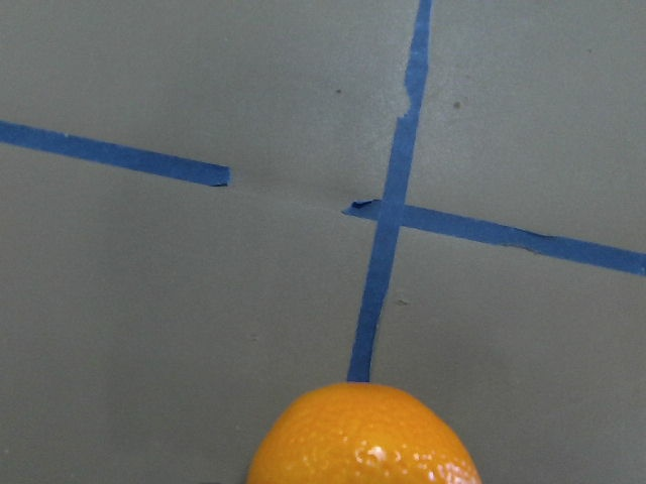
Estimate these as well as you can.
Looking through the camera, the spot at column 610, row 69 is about 9 inches away.
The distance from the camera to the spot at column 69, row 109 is 8 inches.
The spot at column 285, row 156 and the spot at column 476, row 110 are 4 inches apart.
